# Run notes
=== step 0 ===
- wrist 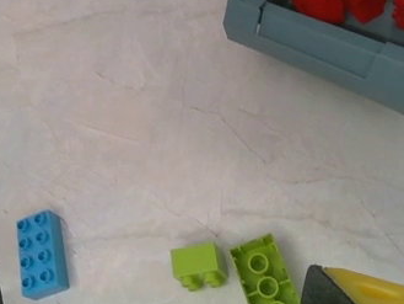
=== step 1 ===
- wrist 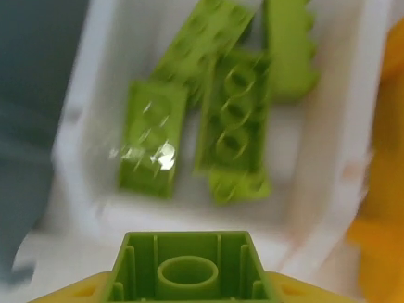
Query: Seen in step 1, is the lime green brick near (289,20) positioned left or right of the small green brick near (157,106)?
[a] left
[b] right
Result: b
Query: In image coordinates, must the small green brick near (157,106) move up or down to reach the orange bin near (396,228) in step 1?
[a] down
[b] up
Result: a
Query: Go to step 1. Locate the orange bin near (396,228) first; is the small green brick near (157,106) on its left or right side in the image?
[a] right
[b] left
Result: b
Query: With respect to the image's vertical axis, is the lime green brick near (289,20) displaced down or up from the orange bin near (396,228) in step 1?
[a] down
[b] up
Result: b
